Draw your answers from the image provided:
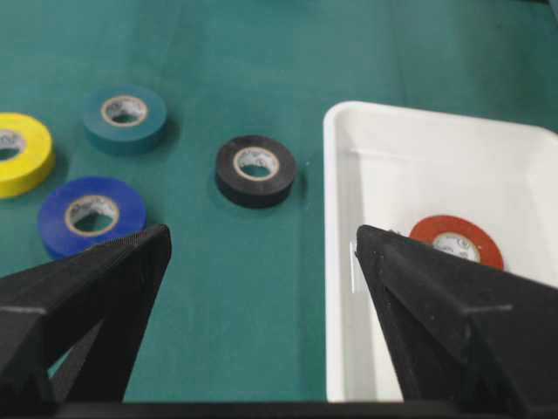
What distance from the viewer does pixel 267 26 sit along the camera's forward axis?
61.0cm

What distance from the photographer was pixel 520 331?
82 mm

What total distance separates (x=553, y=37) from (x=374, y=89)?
0.281 meters

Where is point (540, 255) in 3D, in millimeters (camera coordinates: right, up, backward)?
(216, -31, -463)

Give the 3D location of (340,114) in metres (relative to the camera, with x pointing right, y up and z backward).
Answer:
(0.054, 0.086, -0.474)

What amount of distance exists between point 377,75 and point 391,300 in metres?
0.487

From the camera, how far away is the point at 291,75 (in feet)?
1.846

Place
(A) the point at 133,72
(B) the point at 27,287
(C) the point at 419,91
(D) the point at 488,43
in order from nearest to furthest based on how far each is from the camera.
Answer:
(B) the point at 27,287
(A) the point at 133,72
(C) the point at 419,91
(D) the point at 488,43

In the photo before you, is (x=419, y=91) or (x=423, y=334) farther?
(x=419, y=91)

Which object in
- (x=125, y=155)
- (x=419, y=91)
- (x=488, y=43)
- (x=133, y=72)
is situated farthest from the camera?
(x=488, y=43)

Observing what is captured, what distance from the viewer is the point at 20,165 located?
422 mm

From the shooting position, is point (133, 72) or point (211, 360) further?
point (133, 72)

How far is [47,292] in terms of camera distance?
0.097 m

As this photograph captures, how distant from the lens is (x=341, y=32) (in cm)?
62.3

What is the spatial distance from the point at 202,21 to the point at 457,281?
55.4 cm

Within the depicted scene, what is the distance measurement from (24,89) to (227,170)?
203mm

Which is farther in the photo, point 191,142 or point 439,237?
point 191,142

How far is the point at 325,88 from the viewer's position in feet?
1.829

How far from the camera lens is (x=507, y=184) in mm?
511

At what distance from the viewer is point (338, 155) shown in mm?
464

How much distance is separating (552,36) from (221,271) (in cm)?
53.4

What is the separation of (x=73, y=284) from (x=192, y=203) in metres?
0.345

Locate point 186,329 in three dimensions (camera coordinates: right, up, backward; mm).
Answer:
(-60, -75, -378)
